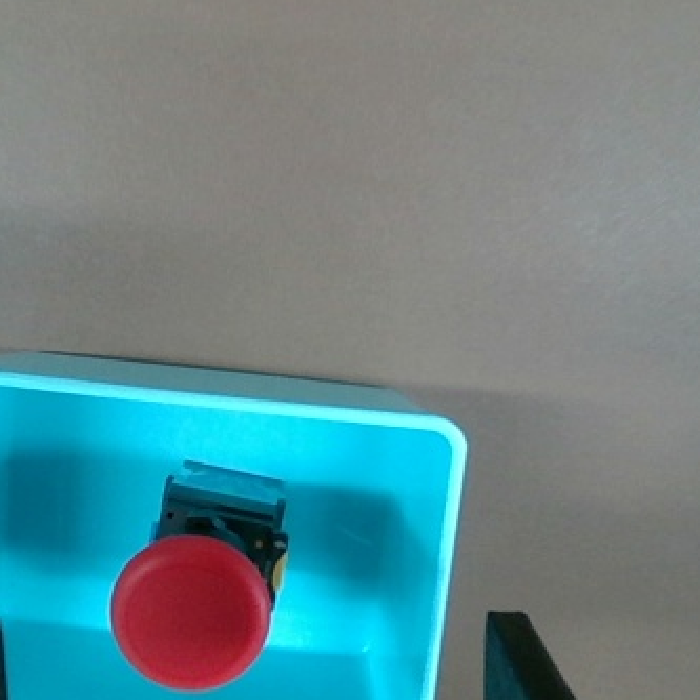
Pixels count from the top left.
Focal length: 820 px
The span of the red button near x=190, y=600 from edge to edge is 37 mm.
